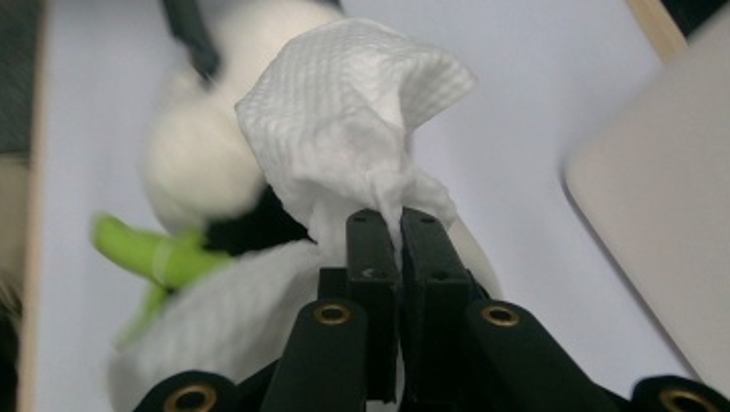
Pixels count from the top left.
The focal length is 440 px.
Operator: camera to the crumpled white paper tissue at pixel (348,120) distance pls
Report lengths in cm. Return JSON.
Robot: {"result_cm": 11.1}
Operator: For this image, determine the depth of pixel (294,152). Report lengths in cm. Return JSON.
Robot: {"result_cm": 11.6}
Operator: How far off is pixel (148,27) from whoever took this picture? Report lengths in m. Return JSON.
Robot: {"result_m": 0.310}
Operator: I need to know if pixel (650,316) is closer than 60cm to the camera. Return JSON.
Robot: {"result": true}
